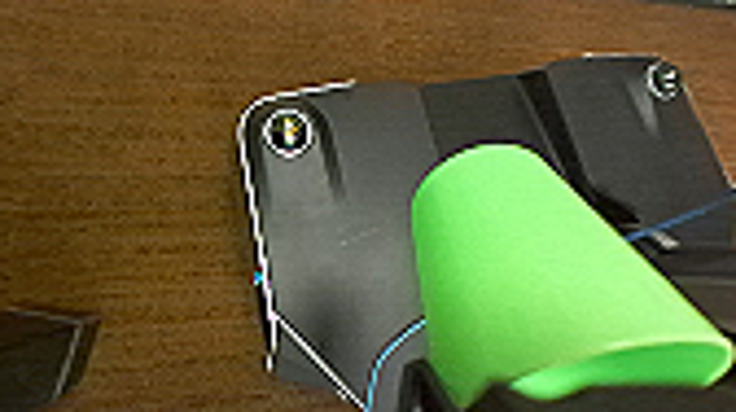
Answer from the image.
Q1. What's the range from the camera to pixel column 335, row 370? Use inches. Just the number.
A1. 15.5

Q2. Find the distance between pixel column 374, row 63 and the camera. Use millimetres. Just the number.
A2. 610

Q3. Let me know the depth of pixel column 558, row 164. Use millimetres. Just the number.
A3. 549

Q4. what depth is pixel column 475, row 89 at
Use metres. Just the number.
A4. 0.587

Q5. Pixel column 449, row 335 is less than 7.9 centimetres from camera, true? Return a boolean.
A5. False

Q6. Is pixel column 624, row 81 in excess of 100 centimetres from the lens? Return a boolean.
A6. False

